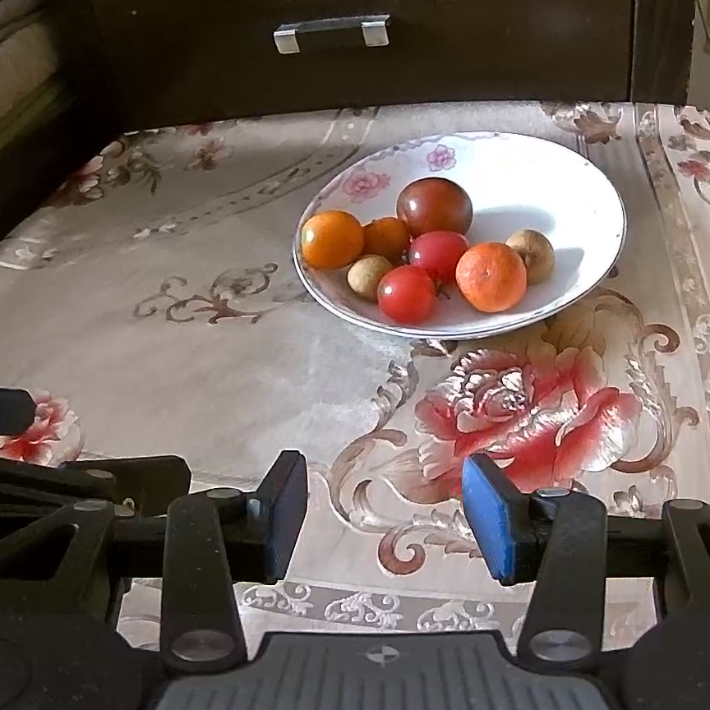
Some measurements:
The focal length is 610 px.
> If you cut the picture in two and binned the half with the part of the white floral plate at [580, 199], which half, left or right, did you bin?
Right.
> Which side of the image, right or left, is nearer to the white floral plate at [580, 199]?
Right.
